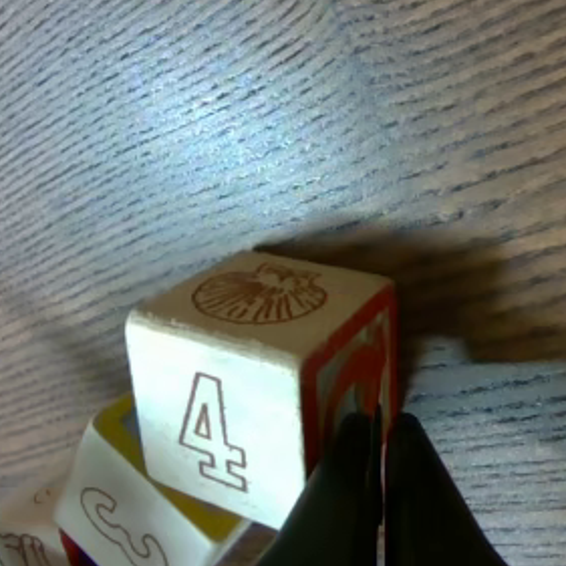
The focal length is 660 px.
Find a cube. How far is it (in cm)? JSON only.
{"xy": [264, 339], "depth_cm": 8.7}
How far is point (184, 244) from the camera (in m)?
0.13
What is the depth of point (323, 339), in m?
0.09
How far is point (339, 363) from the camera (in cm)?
9.0
